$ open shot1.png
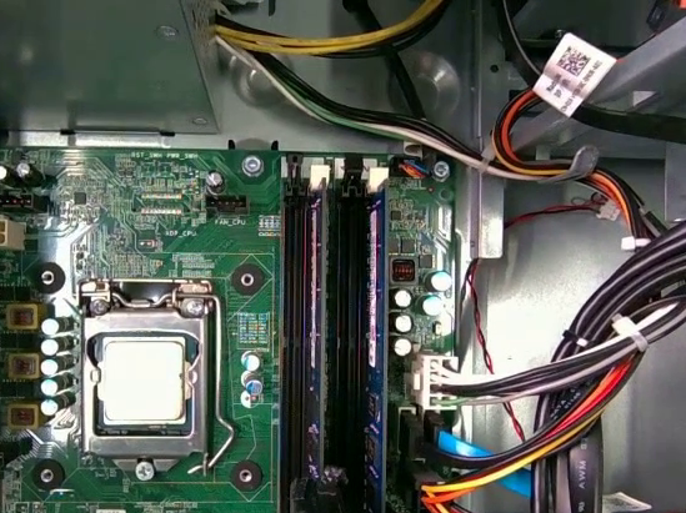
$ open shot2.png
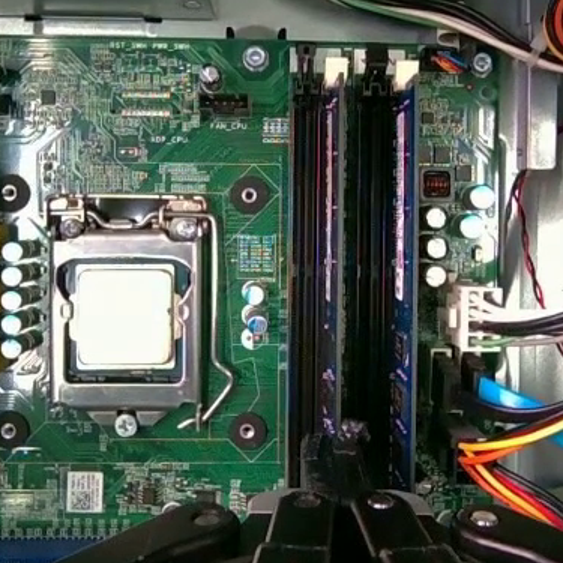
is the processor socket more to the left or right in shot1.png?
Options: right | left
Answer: left
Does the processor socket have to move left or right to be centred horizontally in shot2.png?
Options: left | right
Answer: right
